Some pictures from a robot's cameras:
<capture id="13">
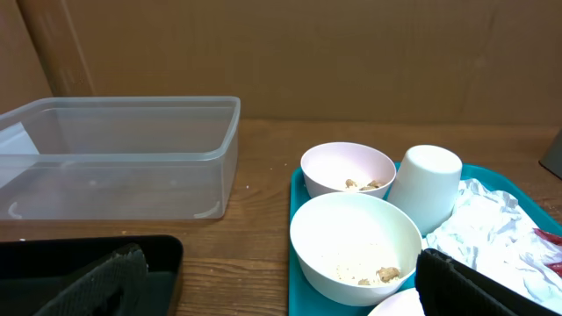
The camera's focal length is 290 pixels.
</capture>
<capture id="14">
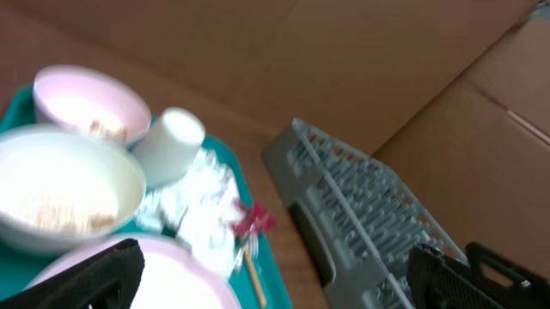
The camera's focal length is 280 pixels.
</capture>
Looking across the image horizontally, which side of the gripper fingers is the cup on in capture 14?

left

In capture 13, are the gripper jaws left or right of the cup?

left

